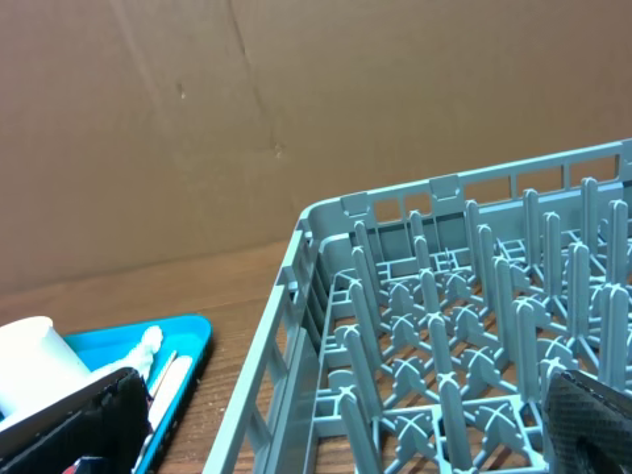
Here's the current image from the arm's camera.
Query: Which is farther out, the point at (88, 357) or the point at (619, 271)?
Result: point at (88, 357)
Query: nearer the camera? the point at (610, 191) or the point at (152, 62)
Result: point at (610, 191)
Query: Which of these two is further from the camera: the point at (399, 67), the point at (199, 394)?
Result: point at (399, 67)
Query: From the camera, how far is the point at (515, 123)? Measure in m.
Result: 0.538
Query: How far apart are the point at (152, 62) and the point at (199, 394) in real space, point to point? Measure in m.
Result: 0.420
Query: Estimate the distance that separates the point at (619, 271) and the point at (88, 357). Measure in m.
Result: 0.544
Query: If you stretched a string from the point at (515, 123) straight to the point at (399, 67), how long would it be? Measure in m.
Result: 0.168
